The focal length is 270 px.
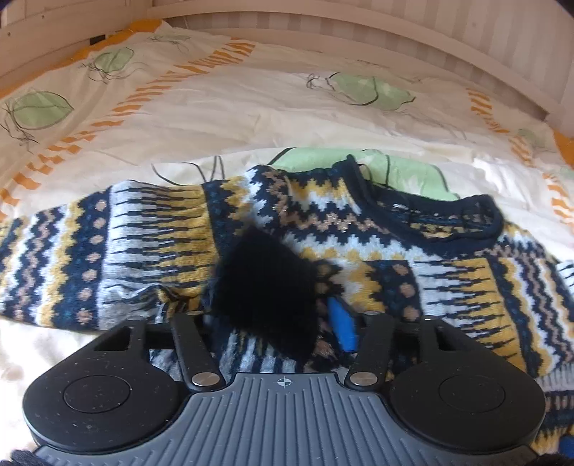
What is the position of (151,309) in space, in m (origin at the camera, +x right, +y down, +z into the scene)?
(-0.074, 0.040, 0.136)

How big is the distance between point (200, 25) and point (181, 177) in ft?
3.037

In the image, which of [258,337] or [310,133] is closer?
[258,337]

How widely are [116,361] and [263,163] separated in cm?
20.9

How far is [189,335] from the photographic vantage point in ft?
0.266

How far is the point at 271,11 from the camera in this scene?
2.151ft

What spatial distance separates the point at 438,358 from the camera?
0.204ft

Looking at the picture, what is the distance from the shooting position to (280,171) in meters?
0.227

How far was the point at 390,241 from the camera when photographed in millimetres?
188

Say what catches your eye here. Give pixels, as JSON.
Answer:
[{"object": "dark cuff", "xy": [266, 294]}]

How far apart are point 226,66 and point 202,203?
0.489 metres

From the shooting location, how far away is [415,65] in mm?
682

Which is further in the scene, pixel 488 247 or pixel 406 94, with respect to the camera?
pixel 406 94

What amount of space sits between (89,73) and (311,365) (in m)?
0.662

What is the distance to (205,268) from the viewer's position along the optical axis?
0.161 m

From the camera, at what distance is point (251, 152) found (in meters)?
0.247

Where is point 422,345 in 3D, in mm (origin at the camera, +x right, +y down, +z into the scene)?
(45, 34, 72)

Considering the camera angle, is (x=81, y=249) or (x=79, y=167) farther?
(x=79, y=167)
